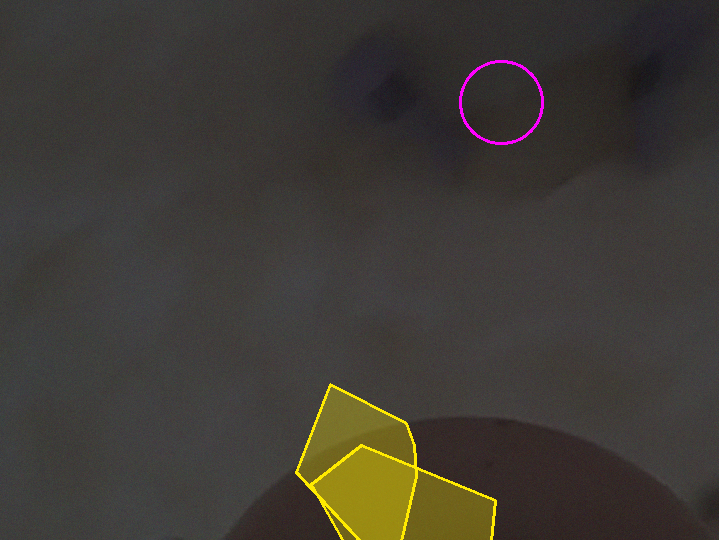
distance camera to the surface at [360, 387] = 8.7 inches
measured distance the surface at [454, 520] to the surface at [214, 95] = 6.4 inches
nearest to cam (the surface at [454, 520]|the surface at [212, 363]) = The surface at [454, 520]
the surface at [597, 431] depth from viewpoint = 8.2 inches
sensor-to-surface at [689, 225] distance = 7.9 inches
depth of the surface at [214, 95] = 9.0 inches
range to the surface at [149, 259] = 9.2 inches
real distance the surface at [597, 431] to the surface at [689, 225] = 1.8 inches
